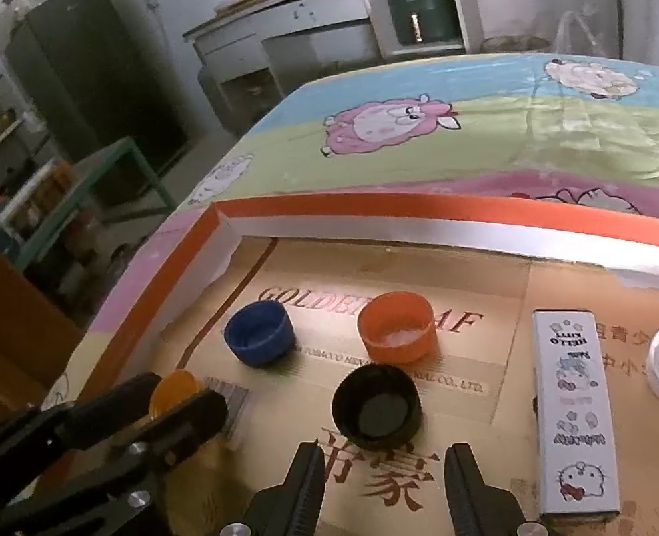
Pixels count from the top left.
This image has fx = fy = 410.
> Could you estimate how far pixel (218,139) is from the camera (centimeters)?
248.8cm
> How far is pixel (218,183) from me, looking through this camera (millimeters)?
360mm
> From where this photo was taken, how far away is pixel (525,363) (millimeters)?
136mm
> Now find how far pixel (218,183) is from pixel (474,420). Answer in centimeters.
30.6cm
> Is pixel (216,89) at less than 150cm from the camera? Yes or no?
No
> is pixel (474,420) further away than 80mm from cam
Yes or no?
Yes
